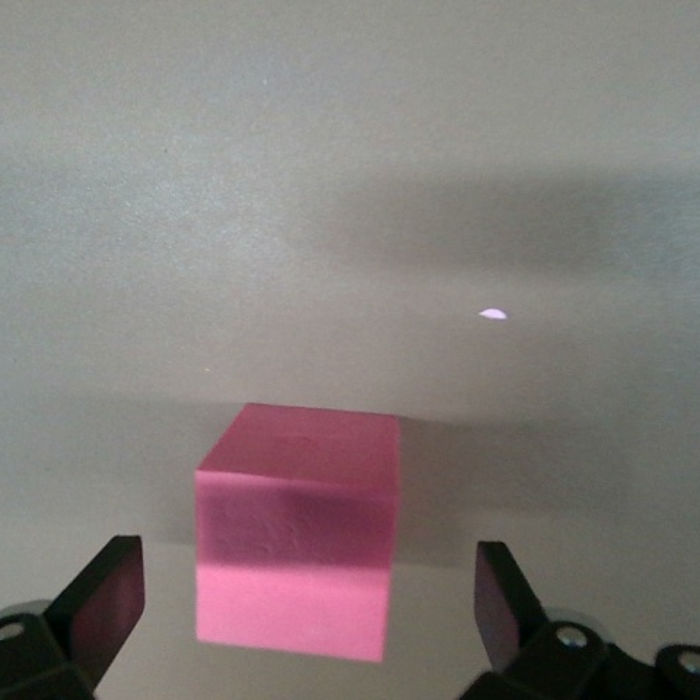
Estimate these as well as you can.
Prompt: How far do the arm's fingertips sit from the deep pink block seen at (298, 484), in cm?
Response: roughly 2.5 cm

